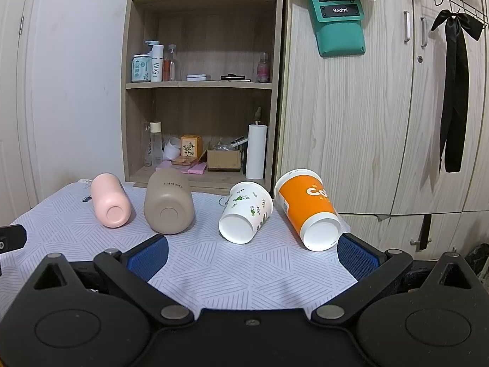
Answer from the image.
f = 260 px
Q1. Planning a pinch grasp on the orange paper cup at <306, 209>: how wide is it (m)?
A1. 0.068 metres

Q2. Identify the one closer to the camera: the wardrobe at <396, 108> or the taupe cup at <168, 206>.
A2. the taupe cup

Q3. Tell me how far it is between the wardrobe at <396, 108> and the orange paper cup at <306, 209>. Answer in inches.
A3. 20.3 inches

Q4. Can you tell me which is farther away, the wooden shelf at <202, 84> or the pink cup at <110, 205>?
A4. the wooden shelf

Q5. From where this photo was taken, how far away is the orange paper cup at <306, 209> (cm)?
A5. 36.1 centimetres

